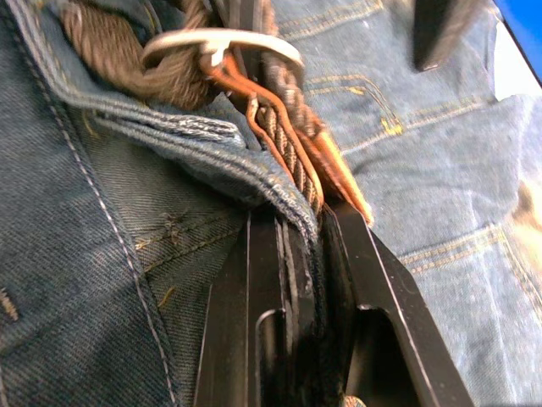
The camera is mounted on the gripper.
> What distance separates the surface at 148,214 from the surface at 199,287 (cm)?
2.6 centimeters
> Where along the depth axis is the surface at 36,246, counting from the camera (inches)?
3.3 inches
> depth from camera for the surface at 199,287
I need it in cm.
9.5 centimeters
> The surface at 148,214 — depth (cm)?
9.8 centimeters
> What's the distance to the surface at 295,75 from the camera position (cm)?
9.3 centimeters
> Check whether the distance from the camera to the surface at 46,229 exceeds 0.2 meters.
No
